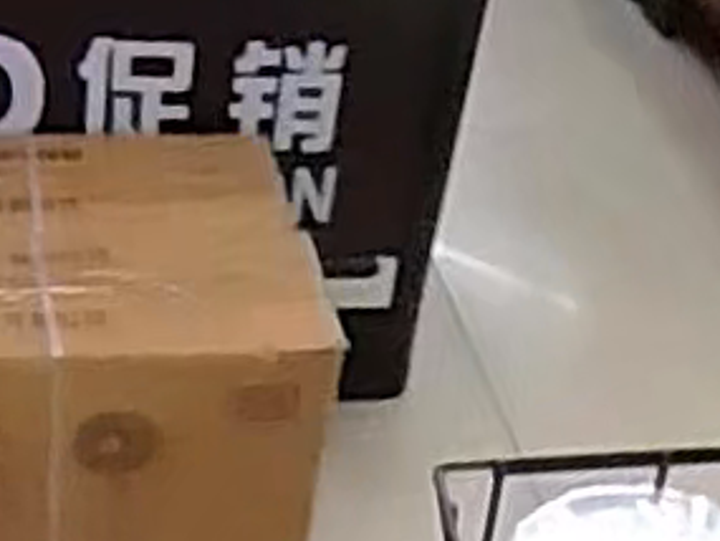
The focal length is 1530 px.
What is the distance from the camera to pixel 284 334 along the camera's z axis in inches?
57.00

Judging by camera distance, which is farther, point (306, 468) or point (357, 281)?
point (357, 281)

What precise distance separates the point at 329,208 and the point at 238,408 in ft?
1.396

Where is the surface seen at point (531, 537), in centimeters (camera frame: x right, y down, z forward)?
(4.6, 7.1, 41.9)

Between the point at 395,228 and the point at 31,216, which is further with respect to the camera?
the point at 395,228

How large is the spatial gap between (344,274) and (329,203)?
114 millimetres

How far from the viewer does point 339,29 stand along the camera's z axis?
5.474 ft

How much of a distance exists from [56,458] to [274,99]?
0.489m

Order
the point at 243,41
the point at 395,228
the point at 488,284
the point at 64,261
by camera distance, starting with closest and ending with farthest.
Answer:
the point at 64,261 < the point at 243,41 < the point at 395,228 < the point at 488,284

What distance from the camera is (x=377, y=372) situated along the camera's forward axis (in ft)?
6.437

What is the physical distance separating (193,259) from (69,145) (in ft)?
0.675

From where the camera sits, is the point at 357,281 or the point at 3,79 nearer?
the point at 3,79

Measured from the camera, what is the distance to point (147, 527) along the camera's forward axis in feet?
5.026

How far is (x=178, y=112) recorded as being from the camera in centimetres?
168.0

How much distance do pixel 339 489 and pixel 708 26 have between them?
126.5 centimetres

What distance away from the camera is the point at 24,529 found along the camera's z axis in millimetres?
1501

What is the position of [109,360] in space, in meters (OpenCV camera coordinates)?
(-0.230, 0.083, 1.400)

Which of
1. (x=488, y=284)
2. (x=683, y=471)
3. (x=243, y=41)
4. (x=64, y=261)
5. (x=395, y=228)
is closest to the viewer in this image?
(x=683, y=471)

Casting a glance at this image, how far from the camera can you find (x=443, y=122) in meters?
1.779

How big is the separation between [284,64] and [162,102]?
0.460 ft

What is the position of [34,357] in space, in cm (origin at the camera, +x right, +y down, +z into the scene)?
(-29.9, 8.0, 139.2)

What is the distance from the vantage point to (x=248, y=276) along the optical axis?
5.058 ft

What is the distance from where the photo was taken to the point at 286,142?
1.748 metres
